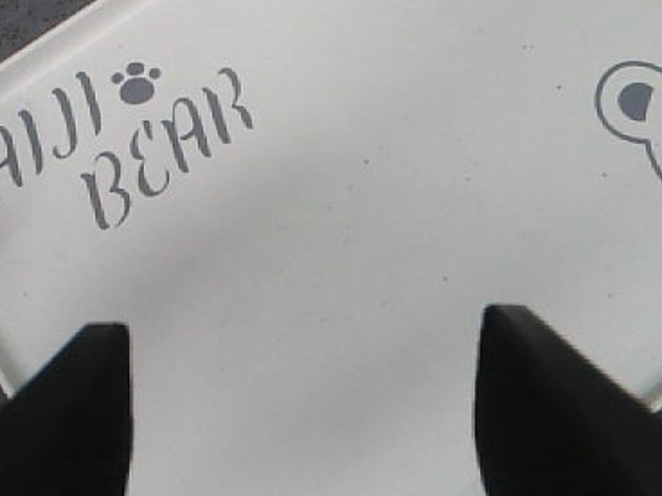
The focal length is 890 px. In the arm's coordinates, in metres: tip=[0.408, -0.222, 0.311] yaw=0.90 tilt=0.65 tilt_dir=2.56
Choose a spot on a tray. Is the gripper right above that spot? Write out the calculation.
Tray: pixel (483, 62)
Where the gripper would land: (324, 383)
Offset right in the picture ≈ 0.067 m
Offset up in the picture ≈ 0.132 m
Picture right, in the arm's axes = (cos(yaw), sin(yaw)) = (cos(0.90), sin(0.90)) = (0.622, 0.783)
Picture up, in the arm's axes = (-sin(yaw), cos(yaw)) = (-0.783, 0.622)
Move = offset right × picture right + offset up × picture up = 0.067 × (0.622, 0.783) + 0.132 × (-0.783, 0.622) = (-0.062, 0.135) m
New position = tip + move = (0.408, -0.222) + (-0.062, 0.135) = (0.346, -0.087) m
Length of the move = √((-0.062)² + 0.135²) = 0.149 m
Lined up (within 0.02 m)? 0.149 ≥ 0.02, so no
